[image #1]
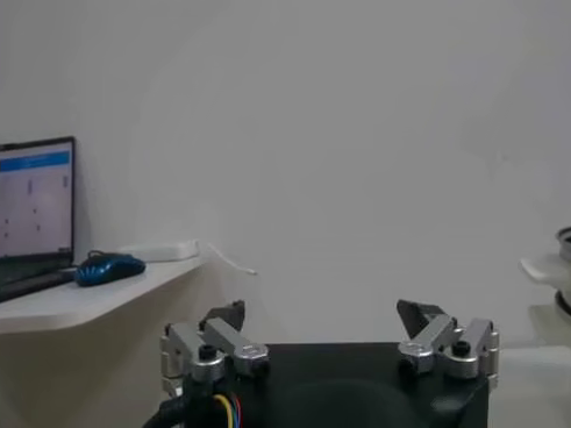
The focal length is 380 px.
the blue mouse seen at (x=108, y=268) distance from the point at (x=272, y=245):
27.5 cm.
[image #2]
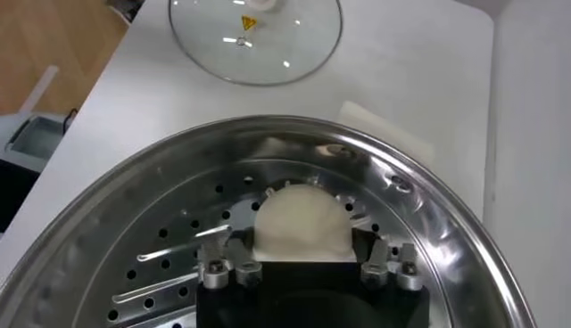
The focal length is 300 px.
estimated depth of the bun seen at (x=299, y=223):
22.1 cm.
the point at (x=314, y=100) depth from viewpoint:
45.0 cm.
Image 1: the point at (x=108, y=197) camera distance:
72.4 cm.
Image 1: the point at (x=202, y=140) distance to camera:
69.2 cm.
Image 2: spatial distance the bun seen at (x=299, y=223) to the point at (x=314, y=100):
27.2 cm.
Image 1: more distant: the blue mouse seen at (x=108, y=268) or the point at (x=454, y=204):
The point at (x=454, y=204).
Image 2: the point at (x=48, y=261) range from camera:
15.4 cm.
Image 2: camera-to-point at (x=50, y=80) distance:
121.4 cm.
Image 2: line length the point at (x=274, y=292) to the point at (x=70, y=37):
161.3 cm.
